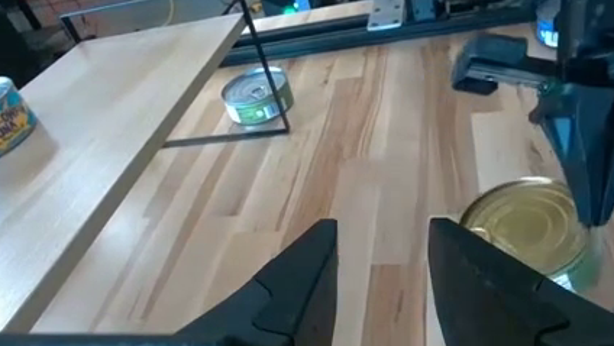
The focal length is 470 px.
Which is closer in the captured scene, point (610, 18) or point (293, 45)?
point (610, 18)

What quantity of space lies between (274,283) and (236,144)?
49.4 centimetres

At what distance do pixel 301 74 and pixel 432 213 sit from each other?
1.093 feet

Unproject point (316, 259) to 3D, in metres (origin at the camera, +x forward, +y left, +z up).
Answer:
(0.083, -0.002, -0.015)

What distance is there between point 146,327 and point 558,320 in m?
0.375

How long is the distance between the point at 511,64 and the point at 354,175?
0.699 feet

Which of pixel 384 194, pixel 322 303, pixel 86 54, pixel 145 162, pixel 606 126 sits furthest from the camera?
pixel 86 54

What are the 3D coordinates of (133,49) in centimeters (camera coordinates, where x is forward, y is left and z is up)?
(45.6, 16.3, 11.7)

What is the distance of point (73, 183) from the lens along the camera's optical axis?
0.292m

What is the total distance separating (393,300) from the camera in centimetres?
33.5

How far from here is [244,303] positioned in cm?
6.7

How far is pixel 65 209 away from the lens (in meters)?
0.271

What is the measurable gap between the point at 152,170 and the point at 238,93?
135 millimetres

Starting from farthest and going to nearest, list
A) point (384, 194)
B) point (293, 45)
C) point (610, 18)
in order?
point (293, 45) → point (384, 194) → point (610, 18)

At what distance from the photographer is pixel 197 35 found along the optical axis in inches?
17.42

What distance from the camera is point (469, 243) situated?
0.291ft

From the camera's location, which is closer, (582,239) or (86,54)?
(582,239)

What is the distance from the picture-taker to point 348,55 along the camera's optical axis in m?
0.660

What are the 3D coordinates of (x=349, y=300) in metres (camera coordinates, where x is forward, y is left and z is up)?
(0.347, -0.032, -0.094)

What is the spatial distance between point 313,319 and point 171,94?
0.313 metres

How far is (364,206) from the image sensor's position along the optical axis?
418 millimetres

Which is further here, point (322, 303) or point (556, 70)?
point (556, 70)

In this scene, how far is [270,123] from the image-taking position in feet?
1.868
